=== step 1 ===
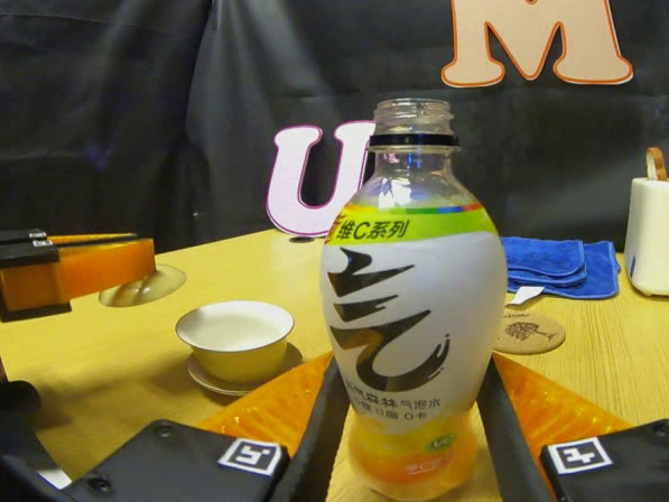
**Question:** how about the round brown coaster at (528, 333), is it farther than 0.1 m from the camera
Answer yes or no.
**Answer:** Yes.

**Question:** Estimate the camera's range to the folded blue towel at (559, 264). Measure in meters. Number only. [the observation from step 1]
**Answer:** 0.365

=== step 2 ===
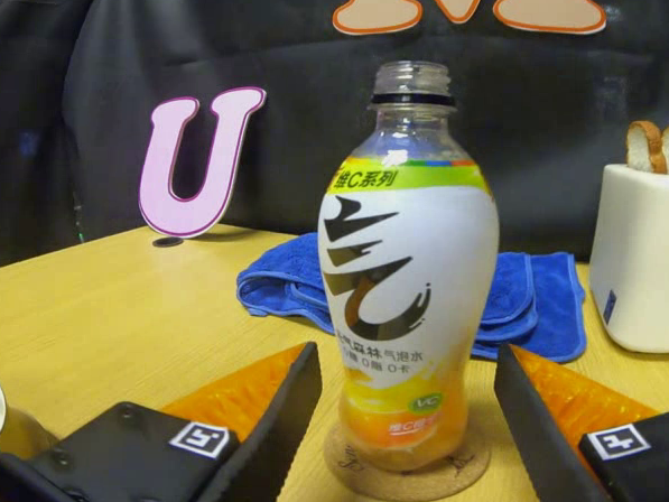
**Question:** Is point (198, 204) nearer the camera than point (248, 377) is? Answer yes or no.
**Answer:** No.

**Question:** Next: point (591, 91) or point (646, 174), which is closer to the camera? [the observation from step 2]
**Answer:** point (646, 174)

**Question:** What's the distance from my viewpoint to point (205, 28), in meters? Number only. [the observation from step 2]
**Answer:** 0.430

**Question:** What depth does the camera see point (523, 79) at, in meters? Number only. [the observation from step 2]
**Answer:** 0.279

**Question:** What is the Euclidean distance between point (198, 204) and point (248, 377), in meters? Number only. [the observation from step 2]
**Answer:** 0.421

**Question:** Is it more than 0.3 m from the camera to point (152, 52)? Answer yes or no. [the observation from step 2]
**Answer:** Yes.

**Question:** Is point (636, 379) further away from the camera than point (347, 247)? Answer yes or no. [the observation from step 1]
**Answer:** Yes.

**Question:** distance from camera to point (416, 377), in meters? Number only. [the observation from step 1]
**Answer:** 0.085

